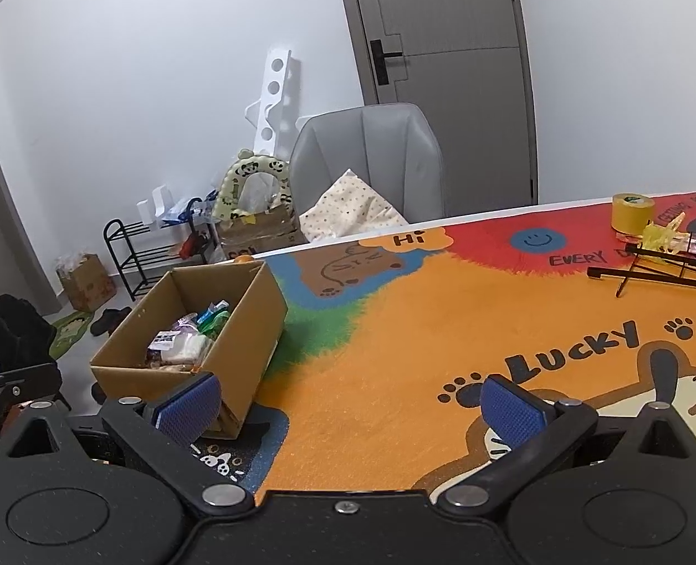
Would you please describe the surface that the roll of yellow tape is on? It is on a table with a colourful cover decorated with cartoon drawings, paw prints and words.
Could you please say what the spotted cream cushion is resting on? The grey chair
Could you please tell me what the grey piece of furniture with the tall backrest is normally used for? Sitting on
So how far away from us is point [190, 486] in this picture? 5.8 cm
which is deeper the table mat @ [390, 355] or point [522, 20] point [522, 20]
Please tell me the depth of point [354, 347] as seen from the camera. 48.7 cm
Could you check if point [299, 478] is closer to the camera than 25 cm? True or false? false
